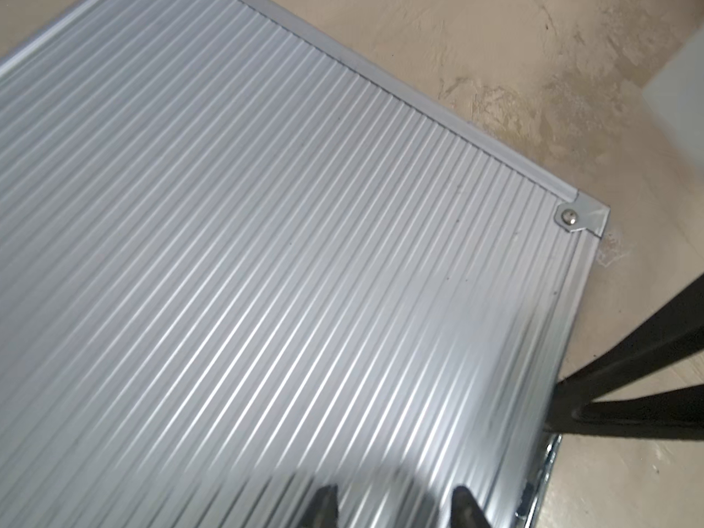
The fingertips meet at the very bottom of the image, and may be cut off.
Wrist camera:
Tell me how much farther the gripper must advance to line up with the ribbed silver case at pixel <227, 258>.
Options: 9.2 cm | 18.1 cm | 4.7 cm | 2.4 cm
4.7 cm
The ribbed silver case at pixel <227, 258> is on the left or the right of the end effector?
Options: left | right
left
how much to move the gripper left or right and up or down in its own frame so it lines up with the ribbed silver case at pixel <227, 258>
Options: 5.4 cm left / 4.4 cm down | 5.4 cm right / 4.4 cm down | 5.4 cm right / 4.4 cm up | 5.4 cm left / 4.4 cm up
5.4 cm left / 4.4 cm up
